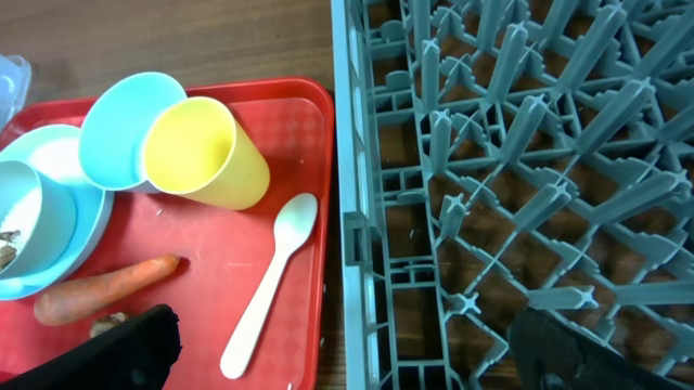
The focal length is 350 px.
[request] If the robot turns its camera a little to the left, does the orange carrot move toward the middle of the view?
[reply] Yes.
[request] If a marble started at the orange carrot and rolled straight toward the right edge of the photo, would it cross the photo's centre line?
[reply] Yes.
